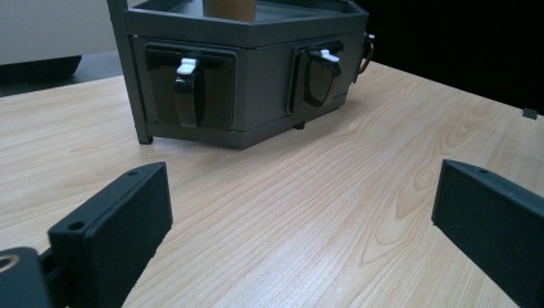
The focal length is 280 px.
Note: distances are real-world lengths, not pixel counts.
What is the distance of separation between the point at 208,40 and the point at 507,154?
0.41 m

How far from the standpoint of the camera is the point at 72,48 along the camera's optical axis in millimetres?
1320

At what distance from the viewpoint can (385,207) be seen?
261 millimetres

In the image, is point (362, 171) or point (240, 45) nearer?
point (240, 45)

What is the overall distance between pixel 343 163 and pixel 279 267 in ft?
0.51

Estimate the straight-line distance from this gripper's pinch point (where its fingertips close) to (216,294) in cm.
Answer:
11.5

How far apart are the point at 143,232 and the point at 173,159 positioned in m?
0.22

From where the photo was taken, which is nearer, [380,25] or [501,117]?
[501,117]

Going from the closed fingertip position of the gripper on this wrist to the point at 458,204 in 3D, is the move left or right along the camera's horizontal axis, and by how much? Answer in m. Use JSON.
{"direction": "right", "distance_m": 0.049}

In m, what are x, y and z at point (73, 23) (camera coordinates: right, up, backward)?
(-0.918, 0.606, -1.283)

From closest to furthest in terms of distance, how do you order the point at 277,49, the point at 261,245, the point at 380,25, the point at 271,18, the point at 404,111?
1. the point at 261,245
2. the point at 277,49
3. the point at 271,18
4. the point at 404,111
5. the point at 380,25

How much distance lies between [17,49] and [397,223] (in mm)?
1576

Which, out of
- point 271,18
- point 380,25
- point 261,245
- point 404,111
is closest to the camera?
point 261,245

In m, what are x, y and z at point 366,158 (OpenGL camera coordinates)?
(0.113, -0.006, -0.328)

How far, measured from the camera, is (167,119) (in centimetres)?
27.6

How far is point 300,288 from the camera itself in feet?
0.61

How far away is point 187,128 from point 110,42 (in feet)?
4.90

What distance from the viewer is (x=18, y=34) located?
1.15 metres

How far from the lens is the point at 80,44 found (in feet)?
4.38

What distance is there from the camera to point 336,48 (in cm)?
32.9

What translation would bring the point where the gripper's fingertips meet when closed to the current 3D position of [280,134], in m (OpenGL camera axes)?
(0.002, 0.031, -0.241)

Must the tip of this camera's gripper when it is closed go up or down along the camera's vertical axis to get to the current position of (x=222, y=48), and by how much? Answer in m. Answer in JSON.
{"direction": "up", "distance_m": 0.100}

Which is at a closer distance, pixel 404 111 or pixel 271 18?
pixel 271 18

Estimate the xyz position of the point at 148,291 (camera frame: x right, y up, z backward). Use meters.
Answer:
(-0.077, -0.087, -0.173)

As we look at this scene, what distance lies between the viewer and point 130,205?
69 mm

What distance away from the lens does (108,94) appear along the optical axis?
39.9 cm
